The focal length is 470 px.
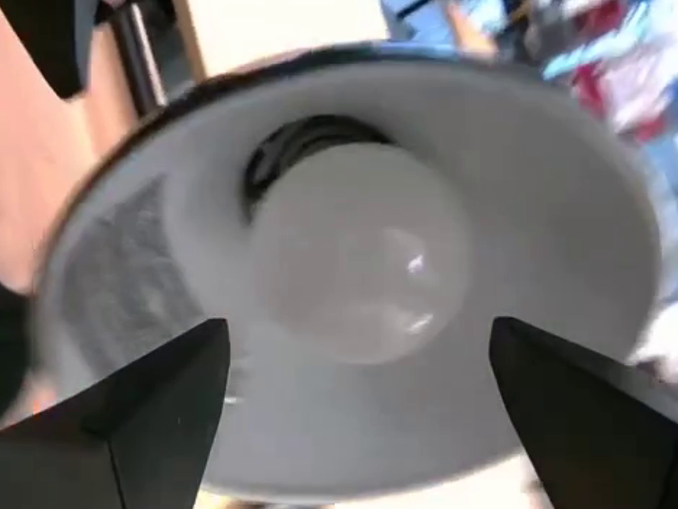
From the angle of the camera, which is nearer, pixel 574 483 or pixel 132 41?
pixel 574 483

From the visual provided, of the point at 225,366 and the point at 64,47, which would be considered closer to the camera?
the point at 225,366

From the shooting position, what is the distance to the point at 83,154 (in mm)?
419

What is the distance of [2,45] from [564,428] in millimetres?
490

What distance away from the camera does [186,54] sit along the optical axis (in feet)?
1.972

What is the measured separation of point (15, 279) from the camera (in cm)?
34.4

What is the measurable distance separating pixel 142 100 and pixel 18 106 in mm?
128

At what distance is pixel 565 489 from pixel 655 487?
2.1 centimetres

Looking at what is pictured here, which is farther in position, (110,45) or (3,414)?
(110,45)

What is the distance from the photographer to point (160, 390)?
0.228ft

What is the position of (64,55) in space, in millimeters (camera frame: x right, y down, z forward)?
(-106, -77, 176)

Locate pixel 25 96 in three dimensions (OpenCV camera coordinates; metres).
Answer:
(-0.269, -0.135, 0.388)

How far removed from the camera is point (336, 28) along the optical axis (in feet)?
3.304

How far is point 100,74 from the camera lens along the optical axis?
1.502 ft

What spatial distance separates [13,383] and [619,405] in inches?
15.01

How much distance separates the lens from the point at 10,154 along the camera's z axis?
1.198 feet

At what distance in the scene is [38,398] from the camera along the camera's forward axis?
33.5 cm
